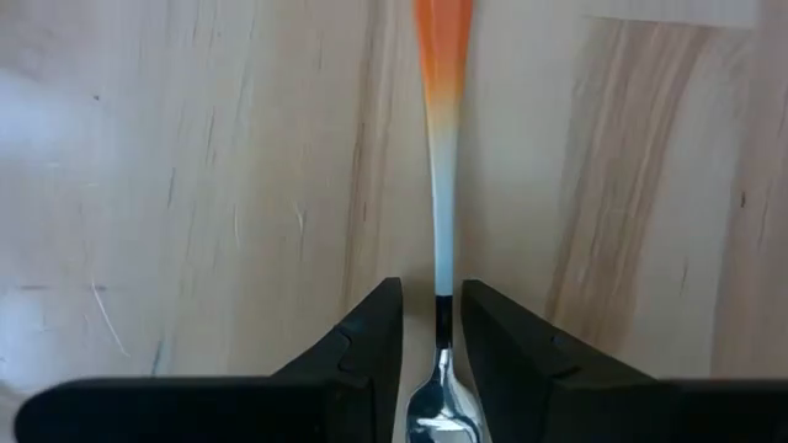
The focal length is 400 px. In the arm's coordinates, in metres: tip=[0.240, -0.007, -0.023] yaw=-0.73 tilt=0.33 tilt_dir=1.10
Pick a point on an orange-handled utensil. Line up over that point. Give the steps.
Orange-handled utensil: pixel (441, 185)
Where the gripper would land: (434, 294)
Error right in the image: about 0.002 m
Error up in the image: about 0.029 m
Image right, in the arm's axes = (cos(yaw), sin(yaw)) = (cos(-0.73), sin(-0.73)) = (0.745, -0.667)
Image up, in the arm's axes = (-sin(yaw), cos(yaw)) = (0.667, 0.745)
Move = error right * image right + error up * image up = 0.002 * (0.745, -0.667) + 0.029 * (0.667, 0.745) = (0.021, 0.020) m
Goal = tip + move = (0.240, -0.007) + (0.021, 0.020) = (0.261, 0.013) m
Distance to move = sqrt(0.021^2 + 0.020^2) = 0.029 m
Lined up already (within 0.02 m)? 0.029 >= 0.02, so no
